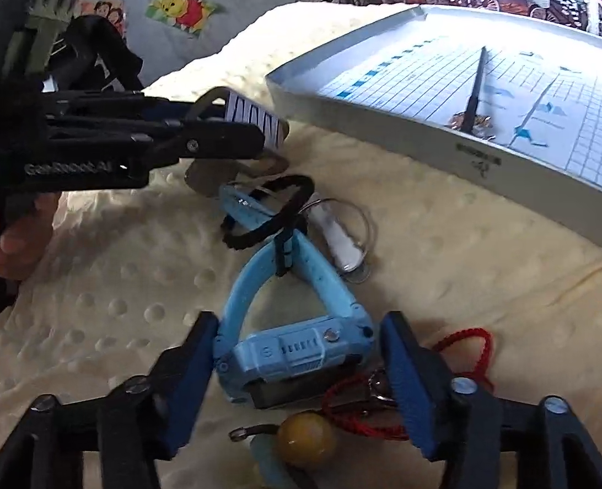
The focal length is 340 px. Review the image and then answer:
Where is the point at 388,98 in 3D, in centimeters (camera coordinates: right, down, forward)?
(6.7, -11.0, 23.5)

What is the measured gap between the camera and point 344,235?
0.501 feet

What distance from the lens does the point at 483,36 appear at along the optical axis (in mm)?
274

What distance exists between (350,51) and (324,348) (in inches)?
11.48

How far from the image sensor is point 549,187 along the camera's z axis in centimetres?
11.6

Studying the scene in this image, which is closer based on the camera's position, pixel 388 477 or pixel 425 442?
pixel 425 442

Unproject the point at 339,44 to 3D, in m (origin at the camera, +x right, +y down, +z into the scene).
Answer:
(0.037, -0.190, 0.282)

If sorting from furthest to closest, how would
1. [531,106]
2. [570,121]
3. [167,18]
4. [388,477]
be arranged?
[167,18] → [531,106] → [570,121] → [388,477]

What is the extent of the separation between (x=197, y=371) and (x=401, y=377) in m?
0.06

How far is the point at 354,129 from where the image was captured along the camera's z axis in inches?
7.91

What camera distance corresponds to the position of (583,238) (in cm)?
11.5

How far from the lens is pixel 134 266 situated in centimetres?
16.7

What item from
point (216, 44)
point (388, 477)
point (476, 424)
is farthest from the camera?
point (216, 44)

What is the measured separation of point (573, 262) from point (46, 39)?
10.65 inches

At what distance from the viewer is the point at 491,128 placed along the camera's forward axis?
17.9 centimetres

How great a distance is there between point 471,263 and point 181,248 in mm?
142

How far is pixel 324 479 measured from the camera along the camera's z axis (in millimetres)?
90

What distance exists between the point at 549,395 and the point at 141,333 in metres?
0.17

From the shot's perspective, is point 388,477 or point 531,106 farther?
point 531,106

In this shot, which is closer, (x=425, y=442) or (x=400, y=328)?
(x=425, y=442)

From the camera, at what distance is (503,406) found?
6.8 centimetres

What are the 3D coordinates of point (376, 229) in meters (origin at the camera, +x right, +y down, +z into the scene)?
(0.035, -0.007, 0.155)

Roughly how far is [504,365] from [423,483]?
1.93 inches
